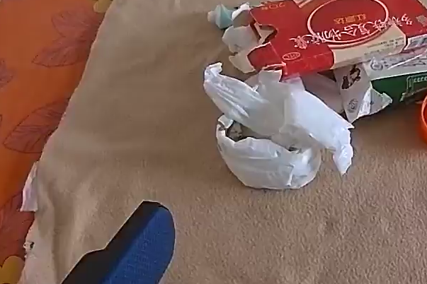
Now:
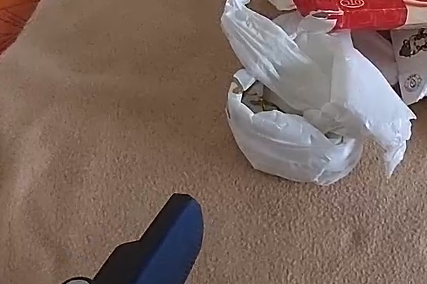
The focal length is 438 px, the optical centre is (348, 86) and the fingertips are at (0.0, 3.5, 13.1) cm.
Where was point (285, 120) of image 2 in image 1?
[257, 142]
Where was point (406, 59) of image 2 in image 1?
[347, 90]
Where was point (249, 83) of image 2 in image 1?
[229, 123]
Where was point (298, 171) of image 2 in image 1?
[274, 179]
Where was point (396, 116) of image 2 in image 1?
[334, 126]
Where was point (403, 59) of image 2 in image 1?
[344, 91]
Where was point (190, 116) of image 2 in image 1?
[196, 159]
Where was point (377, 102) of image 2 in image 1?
[317, 119]
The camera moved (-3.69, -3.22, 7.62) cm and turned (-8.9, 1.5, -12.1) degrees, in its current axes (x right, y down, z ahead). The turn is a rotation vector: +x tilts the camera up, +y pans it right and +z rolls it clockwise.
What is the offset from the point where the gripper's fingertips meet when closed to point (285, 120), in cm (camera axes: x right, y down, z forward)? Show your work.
Match in image 1: (257, 142)
Lens distortion: small
With the camera's turn undone = (257, 142) rotated by (8.9, -1.5, 12.1) degrees = (243, 53)
Parallax in y = 53 − 120 = -67 px
Pixels from centre = 53 − 86 = -33 px
Depth = (focal length × move down − pixels from centre × move ahead) / parallax = (438 × (-3.22) − (-33) × 7.62) / (-67) = (-1410.36 − (-251.46)) / (-67) = -1158.9 / (-67) = 17.3 cm
Right of the camera = (x − centre x) × depth / focal length = (285 − 348) × 17.3 / 438 = -2.5 cm
Down from the camera = (y − centre y) × depth / focal length = (120 − 86) × 17.3 / 438 = 1.3 cm
From the fingertips = (right, down, depth) − fingertips = (-2.5, 1.3, 17.3) − (0.0, 3.5, 13.1) = (-2.5, -2.2, 4.2) cm
Between the fingers? no
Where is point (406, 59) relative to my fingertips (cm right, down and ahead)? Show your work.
Match in image 1: (347, 90)
Lens distortion: small
With the camera's turn undone = (347, 90) rotated by (8.9, -1.5, 12.1) degrees = (342, 20)
Parallax in x = 342 − 406 = -64 px
Pixels from centre = 342 − 348 = -6 px
Depth = (focal length × move right − pixels from centre × move ahead) / parallax = (438 × (-3.69) − (-6) × 7.62) / (-64) = (-1616.22 − (-45.72)) / (-64) = -1570.5 / (-64) = 24.5 cm
Right of the camera = (x − centre x) × depth / focal length = (406 − 348) × 24.5 / 438 = 3.2 cm
Down from the camera = (y − centre y) × depth / focal length = (59 − 86) × 24.5 / 438 = -1.5 cm
From the fingertips = (right, down, depth) − fingertips = (3.2, -1.5, 24.5) − (0.0, 3.5, 13.1) = (3.2, -5.0, 11.4) cm
Between the fingers? no
